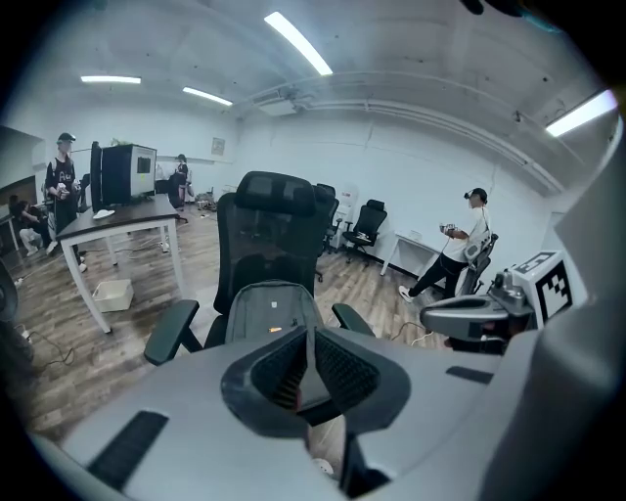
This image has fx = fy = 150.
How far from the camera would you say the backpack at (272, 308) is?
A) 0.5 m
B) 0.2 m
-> A
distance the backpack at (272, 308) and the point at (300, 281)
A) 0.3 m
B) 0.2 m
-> B
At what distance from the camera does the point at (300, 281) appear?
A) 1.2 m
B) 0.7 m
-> B
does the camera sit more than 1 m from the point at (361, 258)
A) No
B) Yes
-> B
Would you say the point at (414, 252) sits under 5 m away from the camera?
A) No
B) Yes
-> B
